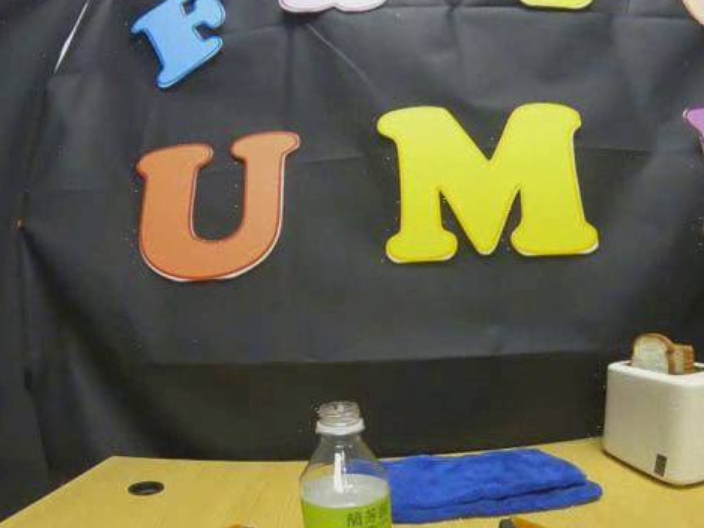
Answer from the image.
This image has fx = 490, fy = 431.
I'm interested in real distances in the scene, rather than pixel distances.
the point at (204, 171)–the point at (695, 360) distance ... 35.9 inches.
the point at (580, 441)–the bottle seen at (347, 519) distance ... 21.8 inches.
camera-nearest of the point at (182, 218) and the bottle seen at (347, 519) ... The bottle seen at (347, 519).
